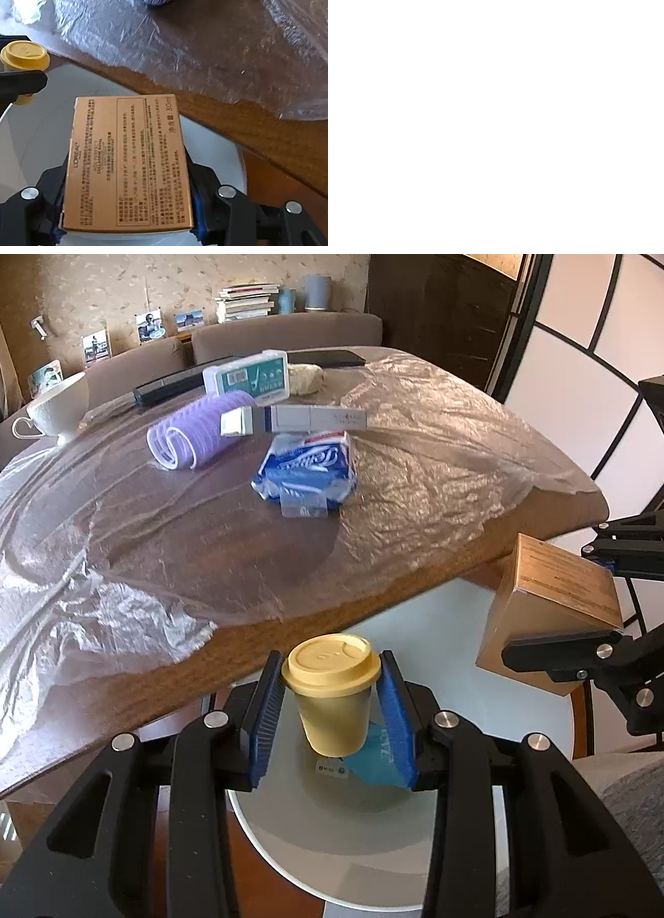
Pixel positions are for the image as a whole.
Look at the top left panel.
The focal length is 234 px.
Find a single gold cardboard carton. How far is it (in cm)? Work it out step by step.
Pixel: (127, 160)
Edge pixels: (67, 166), (187, 162)
Size in pixels = sqrt((187 - 67)^2 + (166 - 162)^2) = 120 px
Actual size ≈ 4.6 cm
Depth = focal length * actual size / size in pixels = 234 * 4.6 / 120 = 9.0 cm
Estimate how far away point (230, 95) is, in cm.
14.5
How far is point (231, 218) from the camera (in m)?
0.062
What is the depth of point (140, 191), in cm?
7.9
